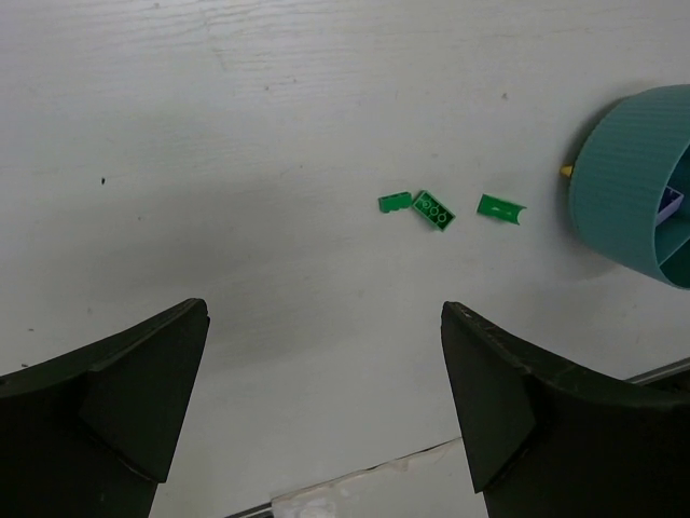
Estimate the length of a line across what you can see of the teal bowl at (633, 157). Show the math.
Physical size ~ 13.2 cm
Edge pixels: (629, 97), (629, 267)
Size in pixels = 267 - 97 = 170 px
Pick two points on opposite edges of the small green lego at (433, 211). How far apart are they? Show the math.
Physical size ~ 3.3 cm
Edge pixels: (417, 197), (448, 224)
Size in pixels = sqrt((448 - 417)**2 + (224 - 197)**2) = 41 px
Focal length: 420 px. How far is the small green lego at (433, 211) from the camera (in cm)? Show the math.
Distance = focal length * physical size / size in pixels = 420 * 3.3 / 41 = 33.8 cm
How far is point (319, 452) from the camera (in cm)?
40.0
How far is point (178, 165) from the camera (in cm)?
27.0
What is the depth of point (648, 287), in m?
0.459
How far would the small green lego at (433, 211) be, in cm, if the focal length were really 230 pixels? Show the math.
Distance = focal length * physical size / size in pixels = 230 * 3.3 / 41 = 18.5 cm
